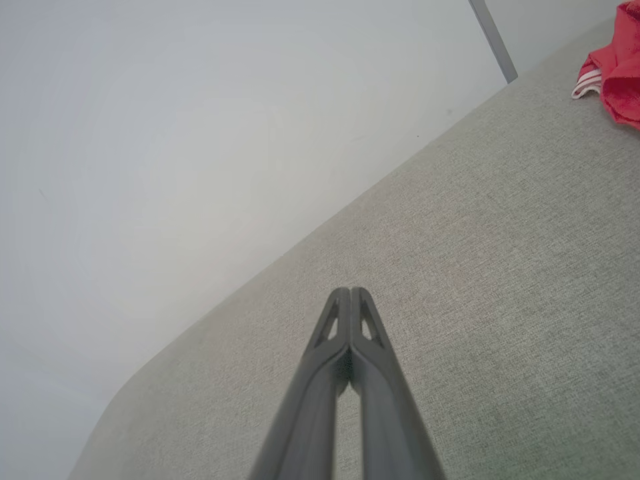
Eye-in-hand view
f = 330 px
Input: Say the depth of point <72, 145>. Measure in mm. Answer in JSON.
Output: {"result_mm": 600}
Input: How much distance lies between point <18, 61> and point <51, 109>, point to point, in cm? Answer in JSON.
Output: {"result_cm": 7.4}
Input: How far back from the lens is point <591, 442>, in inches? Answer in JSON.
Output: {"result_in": 4.5}
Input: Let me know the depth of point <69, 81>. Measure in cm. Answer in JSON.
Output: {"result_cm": 54.8}
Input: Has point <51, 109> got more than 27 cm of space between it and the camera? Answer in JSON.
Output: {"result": true}
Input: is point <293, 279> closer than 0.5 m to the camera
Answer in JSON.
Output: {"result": true}
